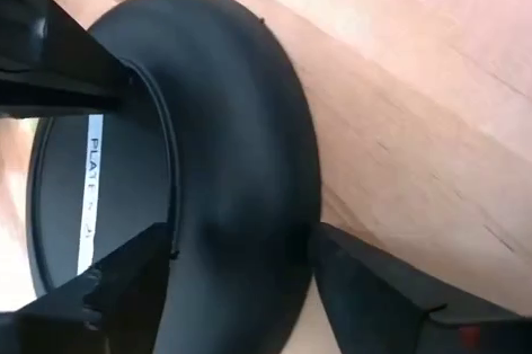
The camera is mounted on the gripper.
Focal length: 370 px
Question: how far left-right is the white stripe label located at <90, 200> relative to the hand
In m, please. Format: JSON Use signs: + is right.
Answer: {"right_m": -0.061}

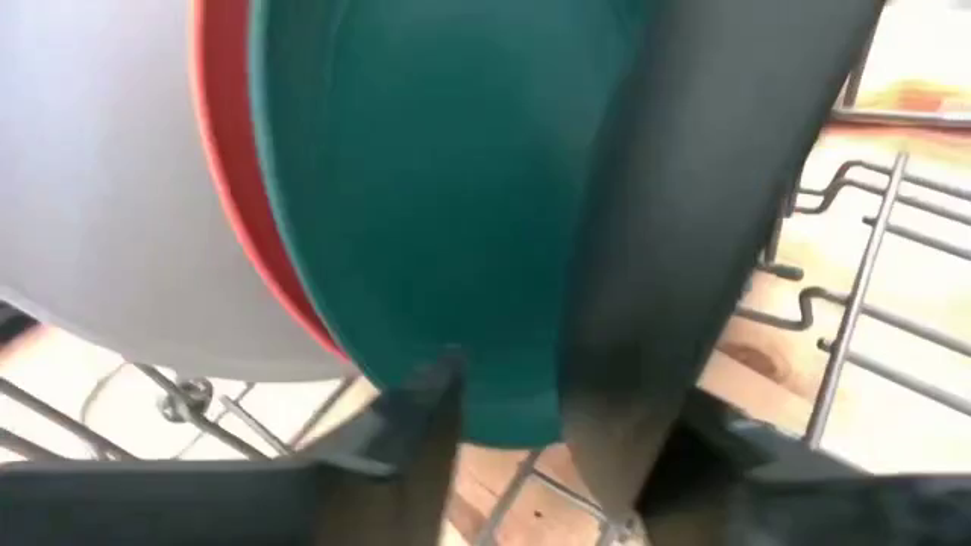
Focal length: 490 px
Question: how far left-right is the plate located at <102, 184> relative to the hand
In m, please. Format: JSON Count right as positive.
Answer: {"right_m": -0.114}

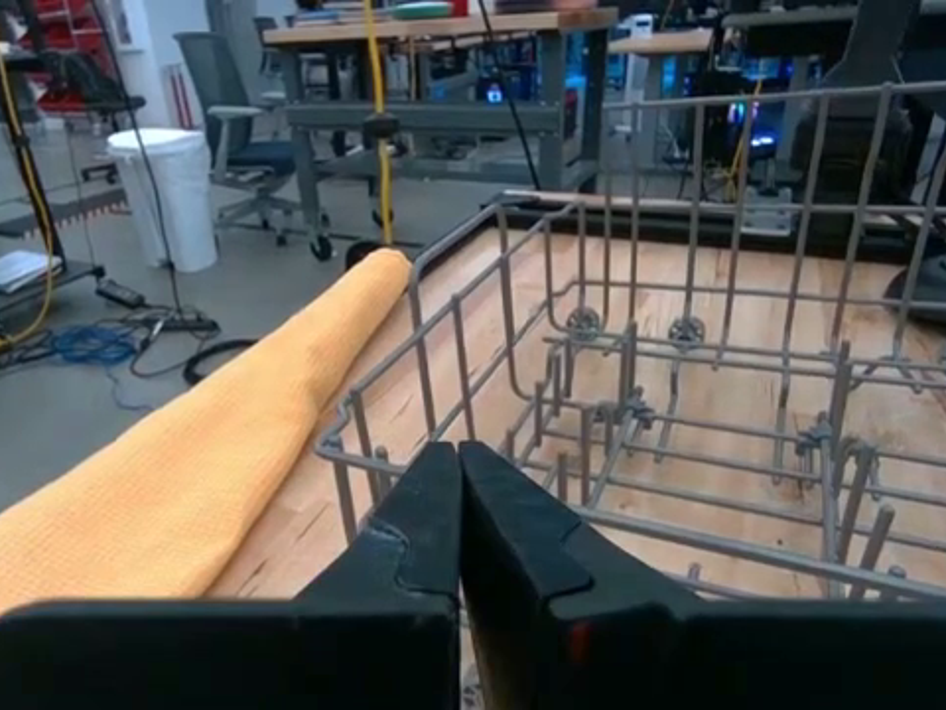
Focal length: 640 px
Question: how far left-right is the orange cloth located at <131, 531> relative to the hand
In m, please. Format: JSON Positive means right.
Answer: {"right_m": -0.138}

